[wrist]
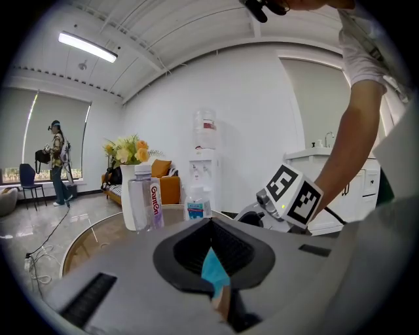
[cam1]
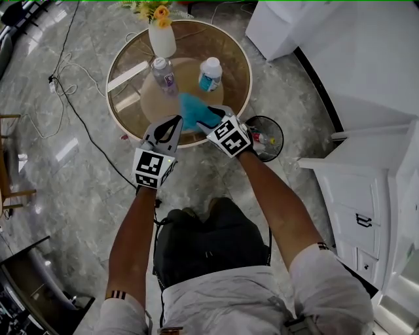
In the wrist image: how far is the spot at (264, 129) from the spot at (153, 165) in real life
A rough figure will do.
Around 172 centimeters.
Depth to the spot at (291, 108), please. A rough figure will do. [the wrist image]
Around 88 centimeters.
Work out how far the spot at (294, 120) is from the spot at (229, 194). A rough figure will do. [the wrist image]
Around 119 centimeters.
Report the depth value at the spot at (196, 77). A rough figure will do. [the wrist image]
Around 136 centimeters.
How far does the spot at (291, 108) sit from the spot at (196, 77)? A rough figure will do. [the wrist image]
Around 155 centimeters.
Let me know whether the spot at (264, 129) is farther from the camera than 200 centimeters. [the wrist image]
No.
